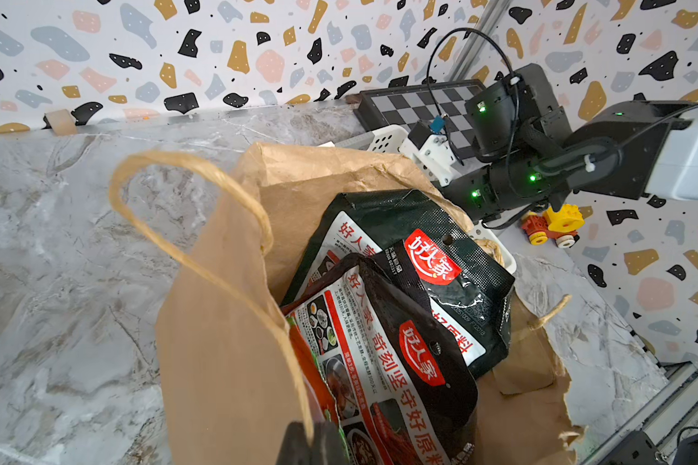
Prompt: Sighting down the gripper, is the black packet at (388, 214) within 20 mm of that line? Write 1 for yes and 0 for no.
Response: 0

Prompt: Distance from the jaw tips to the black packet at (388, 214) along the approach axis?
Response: The black packet at (388, 214): 17.8 cm.

